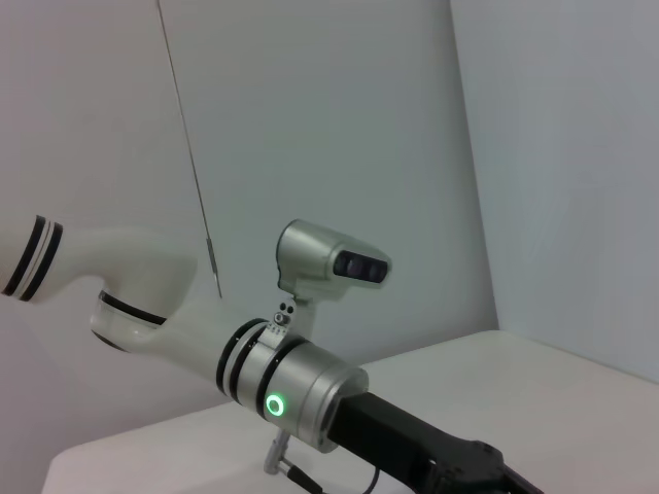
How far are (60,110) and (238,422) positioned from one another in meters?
0.41

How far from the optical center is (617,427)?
560 mm

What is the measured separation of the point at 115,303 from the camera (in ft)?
1.48

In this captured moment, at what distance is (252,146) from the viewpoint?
2.546 ft

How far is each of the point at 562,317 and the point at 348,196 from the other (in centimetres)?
30.3

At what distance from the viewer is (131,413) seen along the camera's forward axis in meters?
0.78

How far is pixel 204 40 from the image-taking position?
2.449 ft

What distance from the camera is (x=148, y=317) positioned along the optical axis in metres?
0.45

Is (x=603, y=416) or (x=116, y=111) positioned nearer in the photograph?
(x=603, y=416)

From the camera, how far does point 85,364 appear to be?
2.496ft

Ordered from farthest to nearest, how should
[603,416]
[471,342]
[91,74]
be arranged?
1. [471,342]
2. [91,74]
3. [603,416]

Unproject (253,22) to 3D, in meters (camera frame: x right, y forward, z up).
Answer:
(-0.100, 0.759, 0.275)

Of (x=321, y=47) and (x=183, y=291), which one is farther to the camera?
(x=321, y=47)

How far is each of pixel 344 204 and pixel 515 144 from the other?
0.738ft

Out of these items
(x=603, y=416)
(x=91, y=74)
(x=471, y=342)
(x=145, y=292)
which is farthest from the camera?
(x=471, y=342)

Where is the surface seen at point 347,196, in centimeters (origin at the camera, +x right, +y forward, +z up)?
(1.5, 81.9, 7.0)

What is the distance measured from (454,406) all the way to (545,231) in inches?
9.24

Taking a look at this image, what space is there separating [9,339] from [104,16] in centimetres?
38.8

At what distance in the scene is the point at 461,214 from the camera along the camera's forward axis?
2.844ft

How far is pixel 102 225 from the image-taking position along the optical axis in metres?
0.74

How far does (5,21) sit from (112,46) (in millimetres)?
113

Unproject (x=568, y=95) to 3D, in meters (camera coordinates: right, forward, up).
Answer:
(0.240, 0.649, 0.159)
